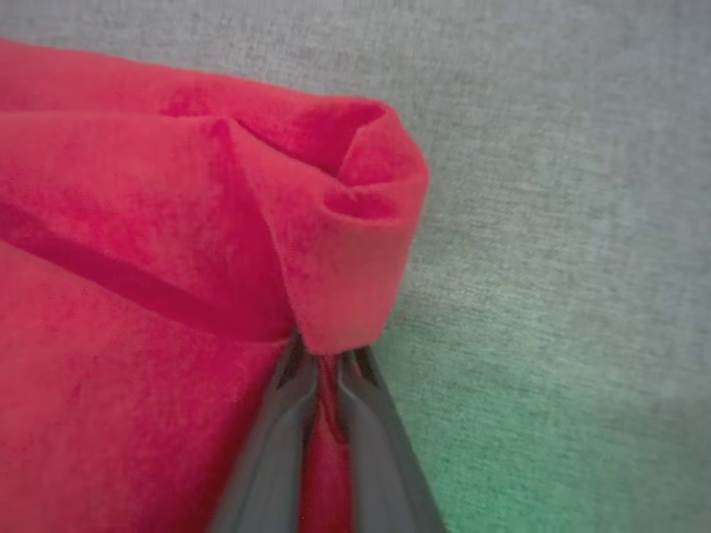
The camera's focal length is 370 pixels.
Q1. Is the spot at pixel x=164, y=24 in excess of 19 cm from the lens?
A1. No

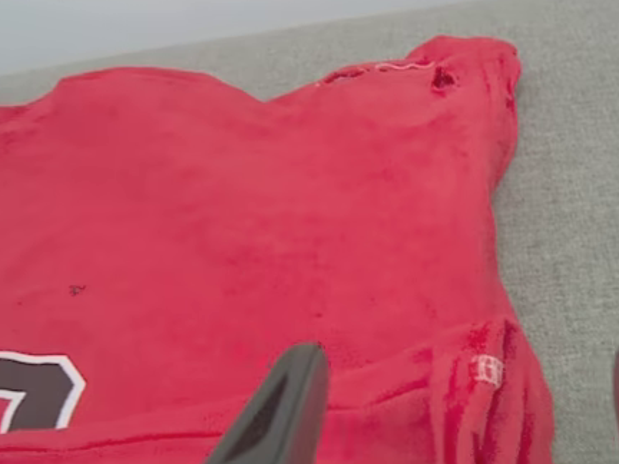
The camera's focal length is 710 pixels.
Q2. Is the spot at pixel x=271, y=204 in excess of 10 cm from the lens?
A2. Yes

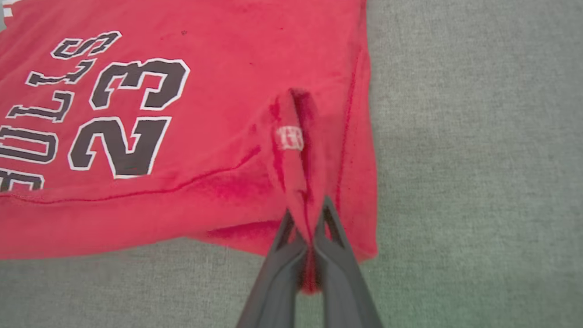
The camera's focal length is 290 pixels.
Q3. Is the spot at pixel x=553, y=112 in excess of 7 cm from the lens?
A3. Yes

